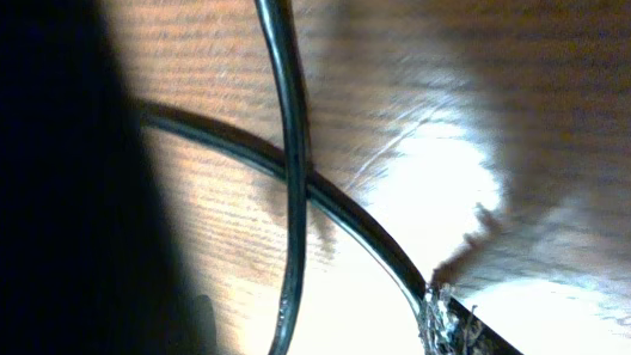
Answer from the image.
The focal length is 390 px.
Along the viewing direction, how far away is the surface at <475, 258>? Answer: 8.7 centimeters
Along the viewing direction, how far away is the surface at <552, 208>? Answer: 7.3 centimeters
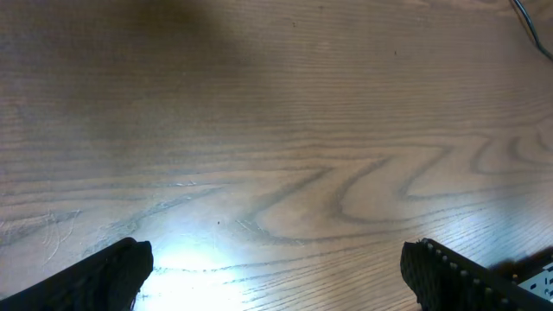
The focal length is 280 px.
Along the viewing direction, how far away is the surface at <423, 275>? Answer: 8.9 centimeters
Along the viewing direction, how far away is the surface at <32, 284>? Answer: 19.5 centimeters
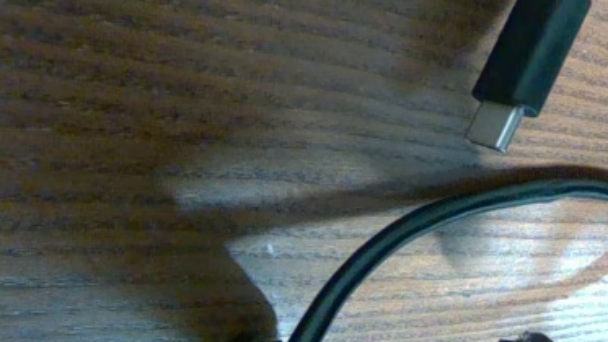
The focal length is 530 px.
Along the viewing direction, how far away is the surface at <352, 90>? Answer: 8.5 centimeters
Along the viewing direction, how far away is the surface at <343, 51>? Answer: 8.1 centimeters
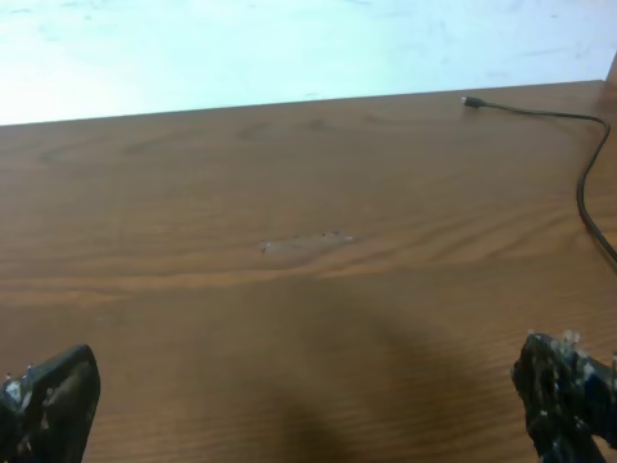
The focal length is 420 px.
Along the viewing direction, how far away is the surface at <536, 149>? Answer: 48.0 centimeters
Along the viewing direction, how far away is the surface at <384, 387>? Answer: 25.7 centimeters
